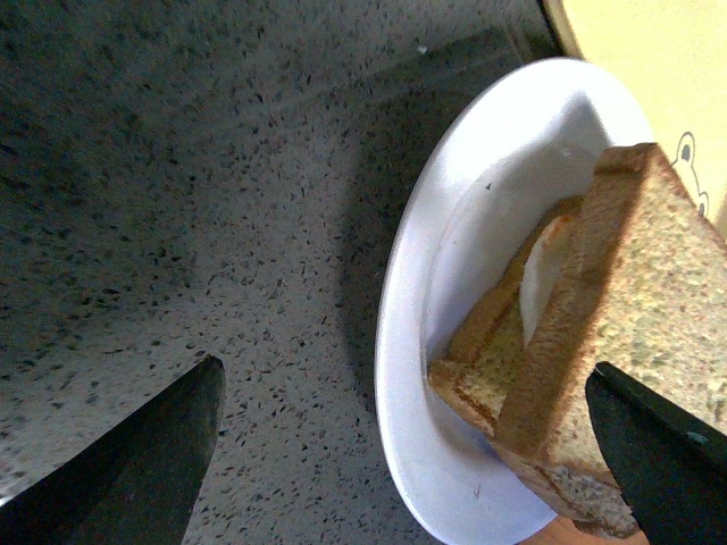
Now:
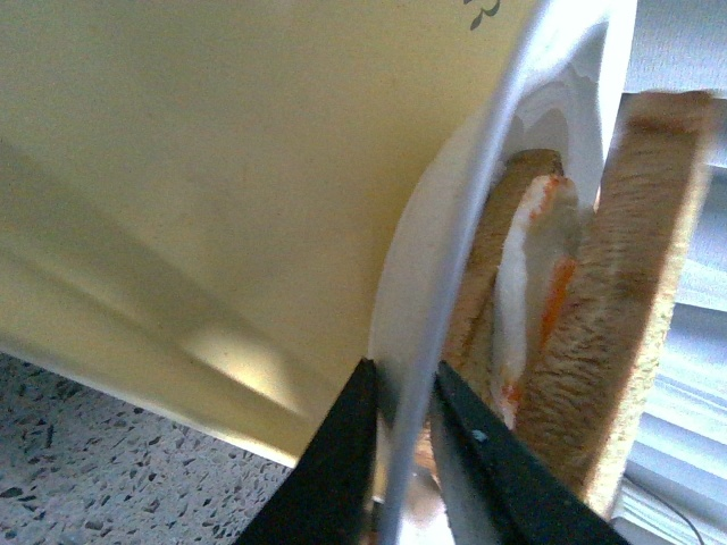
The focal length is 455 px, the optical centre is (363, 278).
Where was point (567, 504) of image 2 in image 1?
on the gripper
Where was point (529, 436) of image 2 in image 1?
on the gripper
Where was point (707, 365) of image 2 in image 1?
out of view
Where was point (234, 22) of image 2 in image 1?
out of view
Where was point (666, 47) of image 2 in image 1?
out of view
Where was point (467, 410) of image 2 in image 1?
on the gripper
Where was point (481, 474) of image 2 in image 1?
on the gripper
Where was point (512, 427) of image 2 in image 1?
on the gripper
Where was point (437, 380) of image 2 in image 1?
on the gripper
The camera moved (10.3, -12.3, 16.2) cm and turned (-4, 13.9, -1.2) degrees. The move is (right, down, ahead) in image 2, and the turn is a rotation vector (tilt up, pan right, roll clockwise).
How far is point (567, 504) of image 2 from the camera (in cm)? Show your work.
Same point in image 1: it moves with the camera, so can't triangulate
Depth: about 6.1 cm
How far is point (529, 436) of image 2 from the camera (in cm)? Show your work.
Same point in image 1: it moves with the camera, so can't triangulate
Depth: about 9.8 cm
